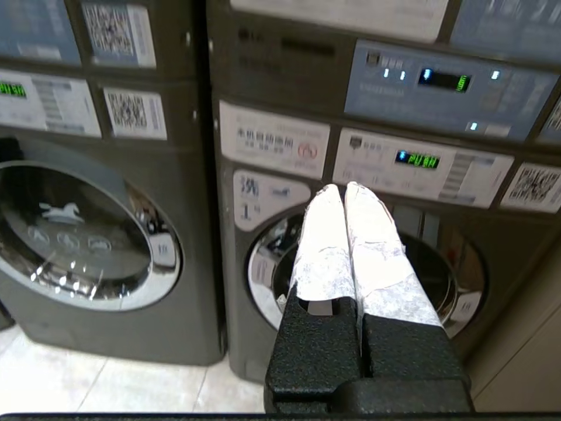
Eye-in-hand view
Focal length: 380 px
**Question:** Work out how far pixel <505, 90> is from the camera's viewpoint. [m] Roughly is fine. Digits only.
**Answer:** 0.51

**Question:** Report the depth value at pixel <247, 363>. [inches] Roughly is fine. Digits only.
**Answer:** 46

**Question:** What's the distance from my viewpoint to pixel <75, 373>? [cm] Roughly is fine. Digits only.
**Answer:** 127

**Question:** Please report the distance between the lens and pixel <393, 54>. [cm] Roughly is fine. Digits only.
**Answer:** 51

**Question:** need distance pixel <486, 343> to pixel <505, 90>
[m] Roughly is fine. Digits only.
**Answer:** 0.73

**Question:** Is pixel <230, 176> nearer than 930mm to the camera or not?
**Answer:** Yes.

